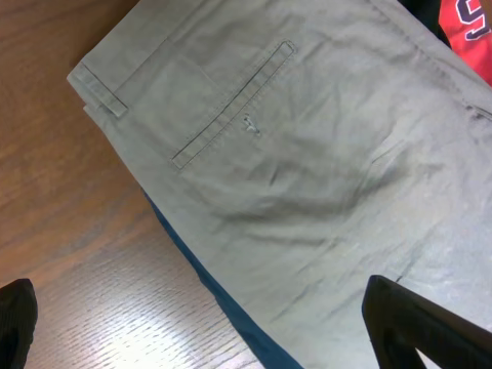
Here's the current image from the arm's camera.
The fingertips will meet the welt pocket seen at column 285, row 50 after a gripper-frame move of 7.1 cm right, 5.7 cm up and 22.0 cm forward.
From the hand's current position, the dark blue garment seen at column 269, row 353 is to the right.
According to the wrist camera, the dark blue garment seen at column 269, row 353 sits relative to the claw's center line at 20.2 cm down.
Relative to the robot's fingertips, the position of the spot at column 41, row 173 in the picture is higher.
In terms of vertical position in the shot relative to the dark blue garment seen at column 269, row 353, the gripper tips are further up.
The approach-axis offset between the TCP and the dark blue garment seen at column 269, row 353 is 14.4 cm.
